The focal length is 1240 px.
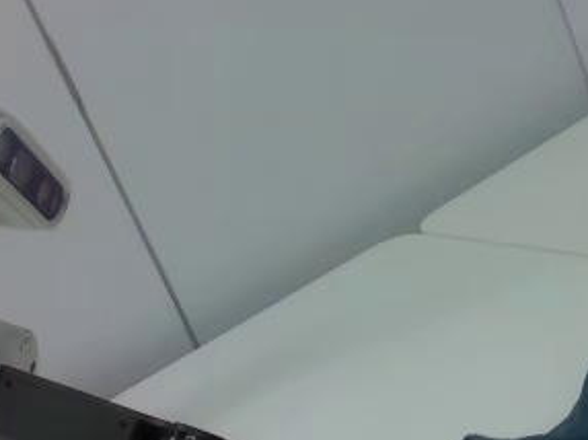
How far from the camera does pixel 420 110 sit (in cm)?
95.2

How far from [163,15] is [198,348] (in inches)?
9.35

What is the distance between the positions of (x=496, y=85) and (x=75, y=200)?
344 millimetres

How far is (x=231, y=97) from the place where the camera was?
89.0cm

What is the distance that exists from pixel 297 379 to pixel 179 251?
7.59 inches

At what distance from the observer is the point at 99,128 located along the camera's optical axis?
0.86 m

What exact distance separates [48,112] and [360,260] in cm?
24.0

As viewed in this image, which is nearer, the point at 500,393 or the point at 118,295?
the point at 500,393

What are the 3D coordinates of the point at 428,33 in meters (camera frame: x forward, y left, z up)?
(0.945, -0.103, 0.142)

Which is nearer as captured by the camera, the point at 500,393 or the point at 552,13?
the point at 500,393

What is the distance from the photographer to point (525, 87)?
0.99 m

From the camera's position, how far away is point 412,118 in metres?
0.95

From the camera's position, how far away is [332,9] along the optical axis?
0.91m

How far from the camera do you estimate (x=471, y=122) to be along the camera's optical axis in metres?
0.97

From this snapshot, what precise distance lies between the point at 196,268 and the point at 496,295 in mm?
259

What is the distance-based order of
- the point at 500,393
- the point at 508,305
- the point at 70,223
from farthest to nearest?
the point at 70,223, the point at 508,305, the point at 500,393

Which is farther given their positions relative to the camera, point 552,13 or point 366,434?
point 552,13

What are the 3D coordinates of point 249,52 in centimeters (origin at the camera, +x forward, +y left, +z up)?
(89.1, 3.1, 12.0)

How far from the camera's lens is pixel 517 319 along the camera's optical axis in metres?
0.67

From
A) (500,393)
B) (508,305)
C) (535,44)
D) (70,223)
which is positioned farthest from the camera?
(535,44)

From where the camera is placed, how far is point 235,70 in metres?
0.89

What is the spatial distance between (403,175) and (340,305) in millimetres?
172

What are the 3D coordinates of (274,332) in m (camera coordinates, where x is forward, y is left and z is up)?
(0.827, 0.013, -0.074)
